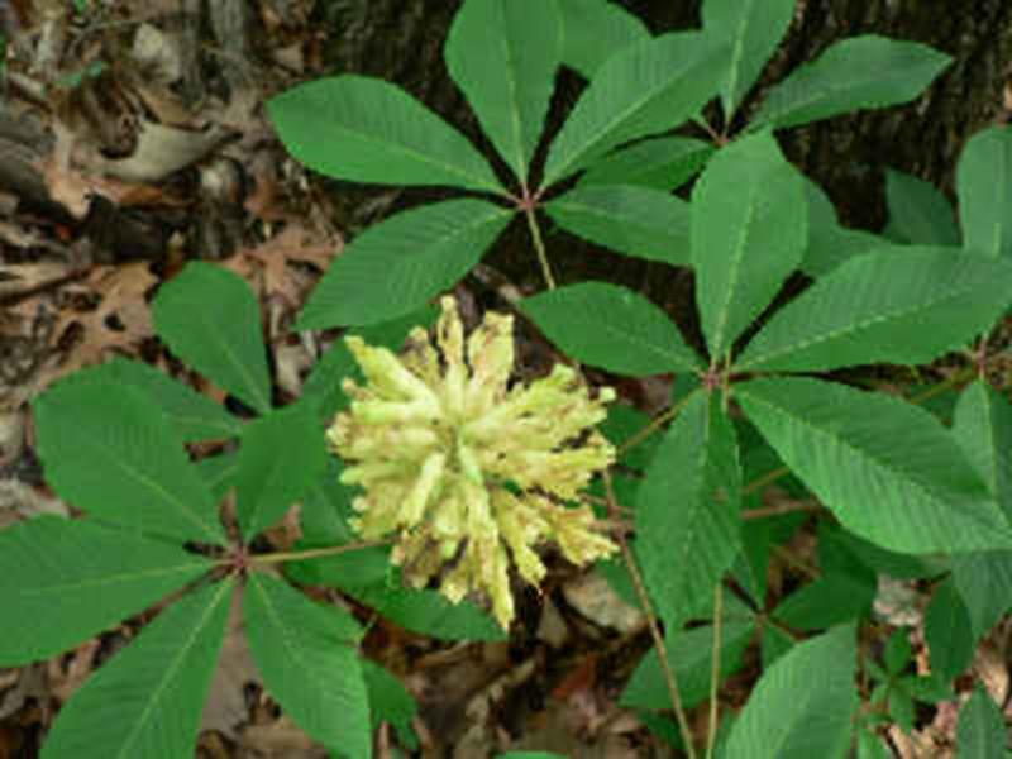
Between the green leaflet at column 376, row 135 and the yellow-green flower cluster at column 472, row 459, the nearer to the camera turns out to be the yellow-green flower cluster.
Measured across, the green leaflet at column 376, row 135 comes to 48 mm.
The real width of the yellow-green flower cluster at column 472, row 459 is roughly 131 mm.
